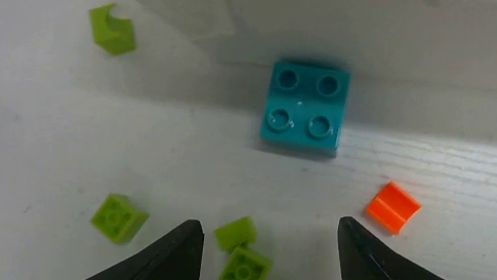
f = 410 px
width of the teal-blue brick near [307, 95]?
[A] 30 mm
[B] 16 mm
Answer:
A
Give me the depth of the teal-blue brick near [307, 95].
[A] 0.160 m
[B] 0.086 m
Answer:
A
